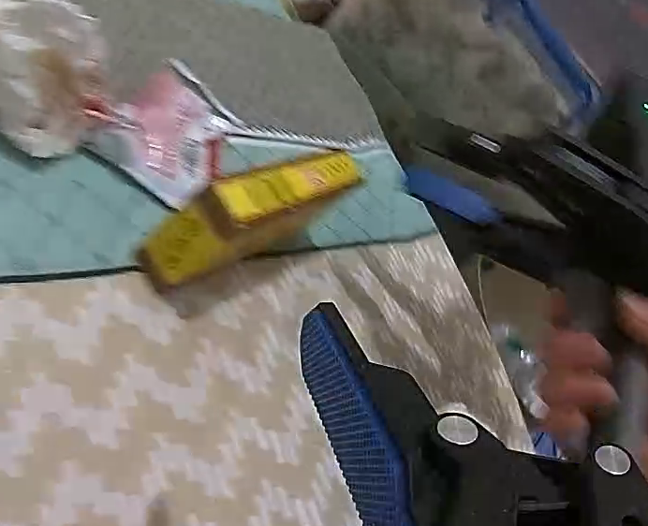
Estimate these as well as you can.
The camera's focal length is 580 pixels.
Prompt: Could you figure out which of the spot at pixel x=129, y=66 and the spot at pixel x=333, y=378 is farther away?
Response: the spot at pixel x=129, y=66

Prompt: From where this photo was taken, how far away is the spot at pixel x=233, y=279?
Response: about 28.1 centimeters

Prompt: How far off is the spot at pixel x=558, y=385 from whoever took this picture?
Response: about 27.7 centimeters

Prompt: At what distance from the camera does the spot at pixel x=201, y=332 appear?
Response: about 25.0 centimeters

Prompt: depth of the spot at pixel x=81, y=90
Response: about 22.0 centimeters

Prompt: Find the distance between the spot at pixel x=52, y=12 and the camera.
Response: about 18.4 centimeters

